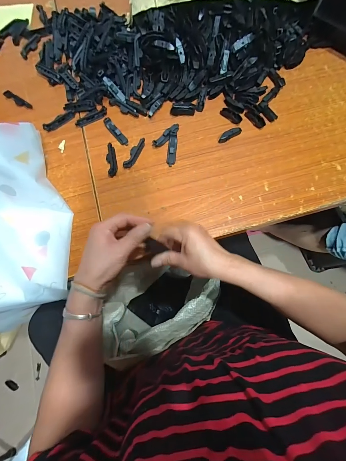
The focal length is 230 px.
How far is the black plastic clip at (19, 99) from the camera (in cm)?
52.9
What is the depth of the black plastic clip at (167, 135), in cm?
49.3
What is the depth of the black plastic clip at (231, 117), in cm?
50.4
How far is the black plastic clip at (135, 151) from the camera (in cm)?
48.1
